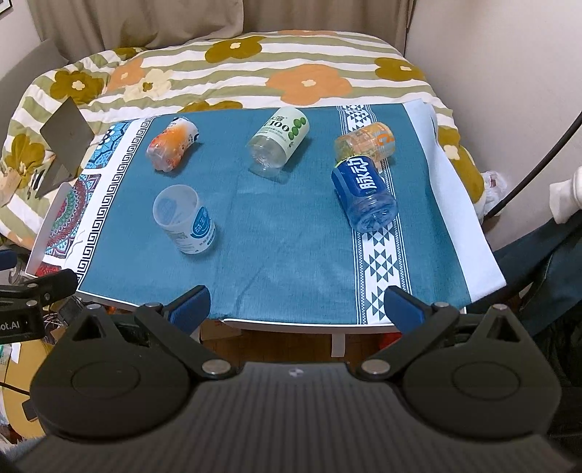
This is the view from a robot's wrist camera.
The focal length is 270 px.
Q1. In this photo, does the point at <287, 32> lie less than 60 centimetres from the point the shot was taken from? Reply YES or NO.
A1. NO.

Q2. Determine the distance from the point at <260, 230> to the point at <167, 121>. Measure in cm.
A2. 34.6

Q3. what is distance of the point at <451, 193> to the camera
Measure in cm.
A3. 33.1

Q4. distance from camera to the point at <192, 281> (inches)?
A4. 13.0

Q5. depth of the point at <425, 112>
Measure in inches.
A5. 18.1

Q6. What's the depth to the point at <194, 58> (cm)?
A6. 100.0

